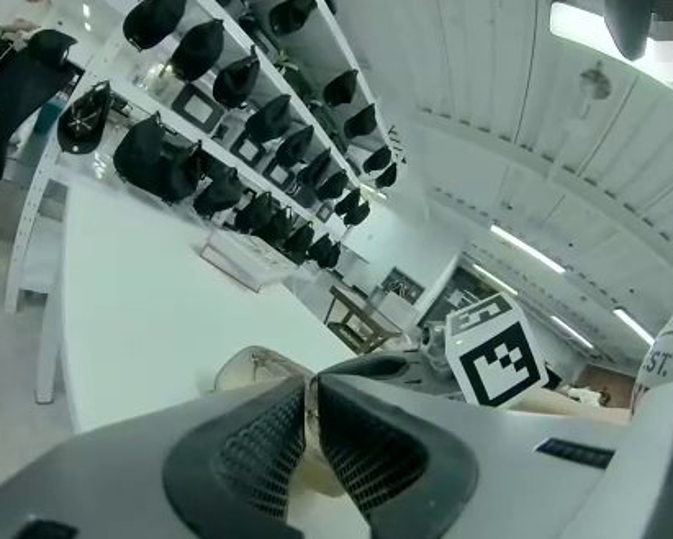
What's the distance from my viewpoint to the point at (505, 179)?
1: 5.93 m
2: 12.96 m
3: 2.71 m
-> 3
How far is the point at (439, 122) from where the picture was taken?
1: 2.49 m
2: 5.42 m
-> 1
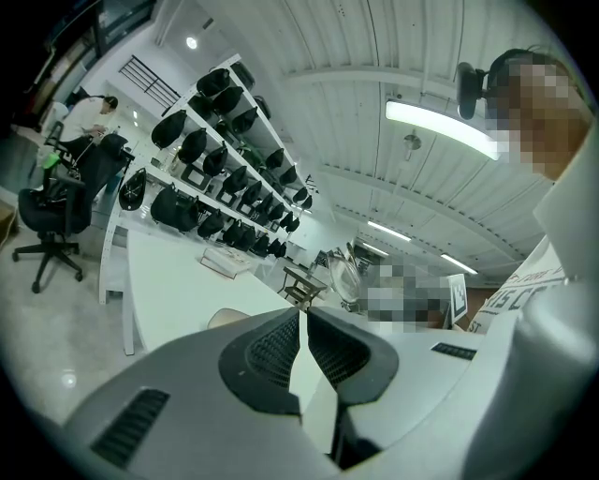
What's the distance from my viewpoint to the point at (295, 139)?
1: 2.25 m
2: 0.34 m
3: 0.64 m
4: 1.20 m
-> 1
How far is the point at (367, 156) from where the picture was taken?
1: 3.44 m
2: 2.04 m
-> 2
